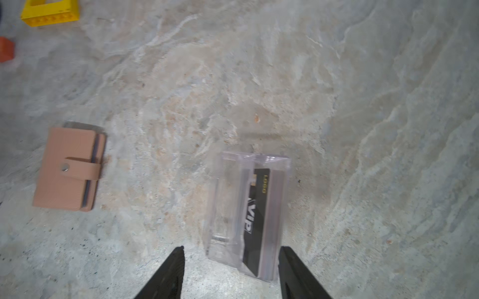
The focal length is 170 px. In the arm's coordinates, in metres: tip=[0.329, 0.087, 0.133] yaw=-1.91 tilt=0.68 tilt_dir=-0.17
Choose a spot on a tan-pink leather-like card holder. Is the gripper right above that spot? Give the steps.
Tan-pink leather-like card holder: at (68, 176)
Going straight down, the gripper lands at: (241, 224)
Gap right in the picture ≈ -0.233 m
Gap up in the picture ≈ 0.060 m
Picture right, in the arm's axes = (cos(yaw), sin(yaw)) = (cos(-1.91), sin(-1.91)) = (-0.333, -0.943)
Picture up, in the arm's axes = (-sin(yaw), cos(yaw)) = (0.943, -0.333)
Move = gap right · picture right + gap up · picture up = -0.233 · (-0.333, -0.943) + 0.060 · (0.943, -0.333) = (0.134, 0.200) m
Target = tip + move = (0.329, 0.087) + (0.134, 0.200) = (0.463, 0.287) m
Distance to move = √(0.134² + 0.200²) = 0.241 m
Lined up (within 0.02 m)? 0.241 ≥ 0.02, so no
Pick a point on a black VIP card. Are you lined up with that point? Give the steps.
Black VIP card: at (258, 191)
Going straight down, the gripper lands at: (241, 224)
Gap right in the picture ≈ 0.020 m
Gap up in the picture ≈ 0.036 m
Picture right, in the arm's axes = (cos(yaw), sin(yaw)) = (cos(-1.91), sin(-1.91)) = (-0.333, -0.943)
Picture up, in the arm's axes = (-sin(yaw), cos(yaw)) = (0.943, -0.333)
Move = gap right · picture right + gap up · picture up = 0.020 · (-0.333, -0.943) + 0.036 · (0.943, -0.333) = (0.027, -0.031) m
Target = tip + move = (0.329, 0.087) + (0.027, -0.031) = (0.356, 0.056) m
Distance to move = √(0.027² + (-0.031)²) = 0.041 m
Lined up (within 0.02 m)? 0.041 ≥ 0.02, so no
